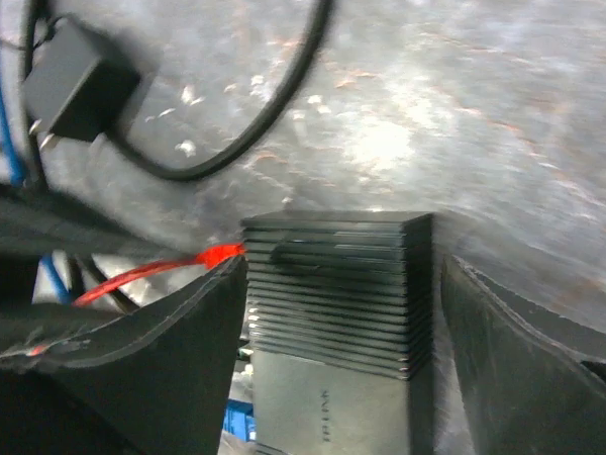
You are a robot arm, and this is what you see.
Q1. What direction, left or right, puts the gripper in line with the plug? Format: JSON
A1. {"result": "left"}

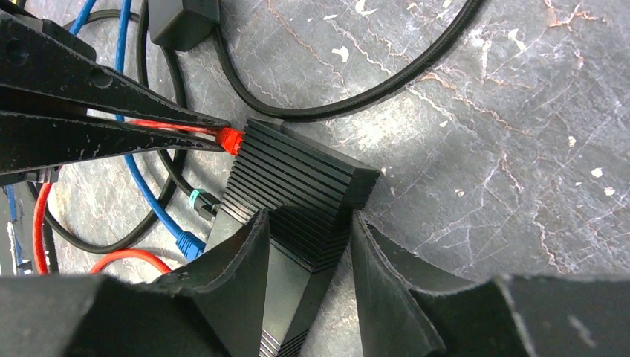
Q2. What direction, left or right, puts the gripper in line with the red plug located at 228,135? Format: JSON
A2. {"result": "left"}

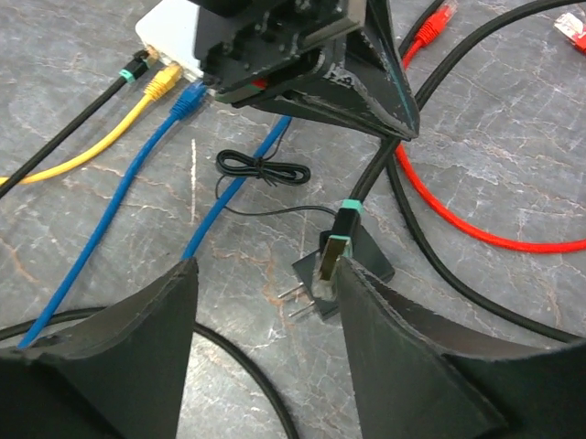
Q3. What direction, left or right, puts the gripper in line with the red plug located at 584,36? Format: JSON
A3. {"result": "right"}

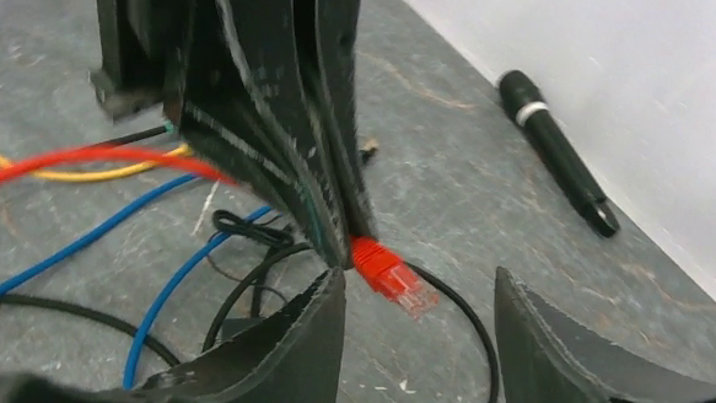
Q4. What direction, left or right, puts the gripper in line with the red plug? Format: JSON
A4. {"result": "left"}

